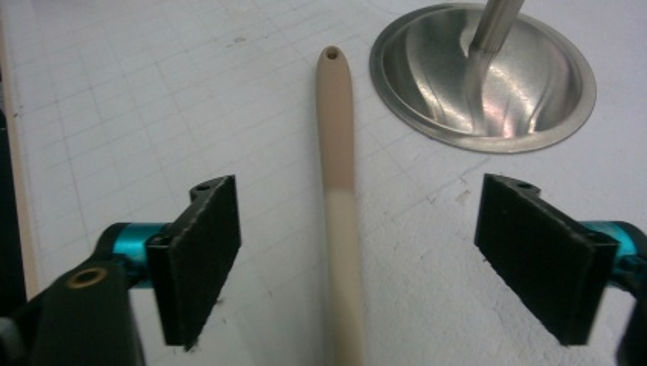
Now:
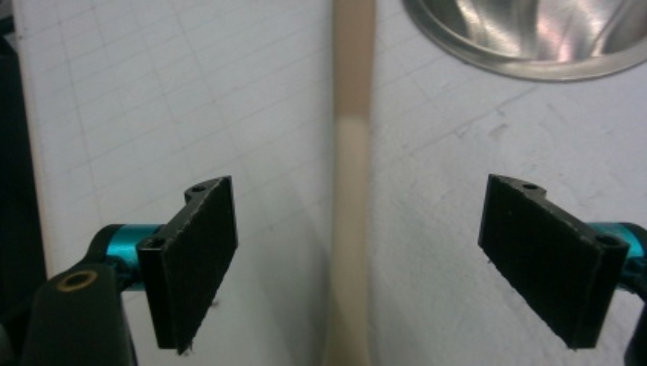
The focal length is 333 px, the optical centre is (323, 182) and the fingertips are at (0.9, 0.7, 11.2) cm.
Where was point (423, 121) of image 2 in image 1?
[400, 189]
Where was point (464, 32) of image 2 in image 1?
[427, 113]
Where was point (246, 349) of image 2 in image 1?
out of view
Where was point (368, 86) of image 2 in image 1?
[350, 159]
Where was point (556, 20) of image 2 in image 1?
[497, 105]
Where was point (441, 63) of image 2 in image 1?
[411, 138]
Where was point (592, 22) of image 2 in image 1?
[525, 106]
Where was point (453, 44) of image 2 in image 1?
[419, 123]
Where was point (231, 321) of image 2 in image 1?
out of view
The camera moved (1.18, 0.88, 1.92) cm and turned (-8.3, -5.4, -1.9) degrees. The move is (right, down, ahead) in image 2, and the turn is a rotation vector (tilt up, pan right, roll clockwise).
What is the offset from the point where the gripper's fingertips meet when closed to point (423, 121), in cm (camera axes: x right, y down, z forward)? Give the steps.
Same point in image 1: (400, 189)
Lens distortion: small
Corrected for the turn = (400, 189) rotated by (8.3, 5.4, 1.9) degrees = (435, 143)
Disparity in y = 143 - 121 = 22 px
Pixels from centre = 143 - 182 = -39 px
Depth = (focal length · move down - pixels from centre · move ahead) / disparity = (333 · 0.88 - (-39) · 1.92) / 22 = (293.04 - (-74.88)) / 22 = 367.92 / 22 = 16.7 cm
Right of the camera = (x - centre x) · depth / focal length = (423 - 323) · 16.7 / 333 = 5.0 cm
Down from the camera = (y - centre y) · depth / focal length = (121 - 182) · 16.7 / 333 = -3.1 cm
Offset = (right, down, depth) - fingertips = (5.0, -3.1, 16.7) - (0.9, 0.7, 11.2) = (4.1, -3.8, 5.5) cm
Between the fingers? no
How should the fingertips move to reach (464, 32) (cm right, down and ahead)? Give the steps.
Same point in image 1: (427, 113)
Lens distortion: small
Corrected for the turn = (427, 113) rotated by (8.3, 5.4, 1.9) degrees = (471, 62)
Disparity in y = 62 - 32 = 30 px
Pixels from centre = 62 - 182 = -120 px
Depth = (focal length · move down - pixels from centre · move ahead) / disparity = (333 · 0.88 - (-120) · 1.92) / 30 = (293.04 - (-230.4)) / 30 = 523.44 / 30 = 17.4 cm
Right of the camera = (x - centre x) · depth / focal length = (464 - 323) · 17.4 / 333 = 7.4 cm
Down from the camera = (y - centre y) · depth / focal length = (32 - 182) · 17.4 / 333 = -7.8 cm
Offset = (right, down, depth) - fingertips = (7.4, -7.8, 17.4) - (0.9, 0.7, 11.2) = (6.5, -8.5, 6.2) cm
Between the fingers? no
